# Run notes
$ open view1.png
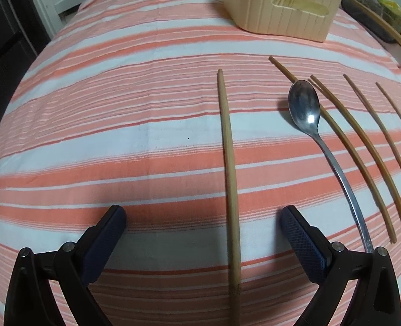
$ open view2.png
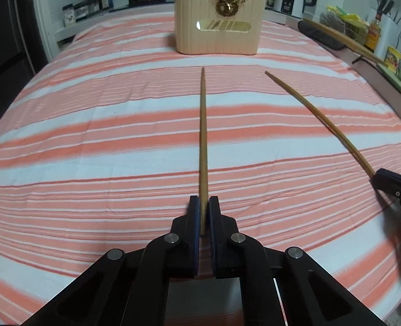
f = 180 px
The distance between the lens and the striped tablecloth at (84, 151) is 0.159 metres.
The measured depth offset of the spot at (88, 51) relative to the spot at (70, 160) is 0.189 metres.
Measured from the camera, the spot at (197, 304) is 0.090 metres away.
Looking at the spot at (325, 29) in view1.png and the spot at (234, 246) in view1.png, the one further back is the spot at (325, 29) in view1.png.
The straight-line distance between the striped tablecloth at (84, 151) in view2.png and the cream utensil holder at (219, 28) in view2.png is 0.285 metres.
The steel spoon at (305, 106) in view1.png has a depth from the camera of 0.125 metres.
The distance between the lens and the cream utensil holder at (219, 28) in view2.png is 0.257 metres.
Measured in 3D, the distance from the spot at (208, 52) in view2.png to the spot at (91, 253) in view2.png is 0.340 metres.
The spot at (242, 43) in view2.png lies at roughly 0.285 metres from the camera.
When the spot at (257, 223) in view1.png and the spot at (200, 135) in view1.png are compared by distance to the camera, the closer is the spot at (257, 223) in view1.png.
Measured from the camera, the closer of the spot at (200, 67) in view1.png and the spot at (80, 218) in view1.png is the spot at (80, 218) in view1.png.
